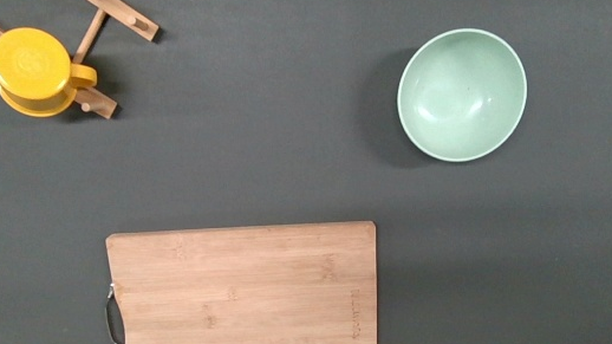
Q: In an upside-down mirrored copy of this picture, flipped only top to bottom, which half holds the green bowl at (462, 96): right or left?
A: right
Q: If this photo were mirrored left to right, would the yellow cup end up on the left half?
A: no
